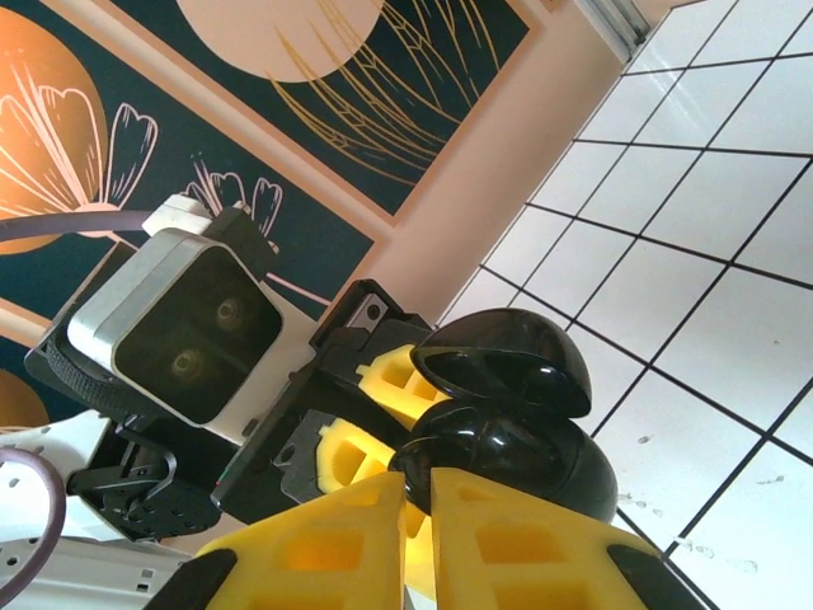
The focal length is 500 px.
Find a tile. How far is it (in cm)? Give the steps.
Position in the image: (673, 447)
Endpoints: (616, 414), (710, 493)
Span in the image = √((710 − 616)² + (493 − 414)²) = 123 px
Physical span ≈ 8.8 cm
Depth = focal length × physical span ÷ span in the image = 500 × 8.8 ÷ 123 = 35.8 cm
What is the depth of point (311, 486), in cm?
13.7
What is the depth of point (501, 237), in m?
0.663
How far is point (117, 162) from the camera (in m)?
0.566
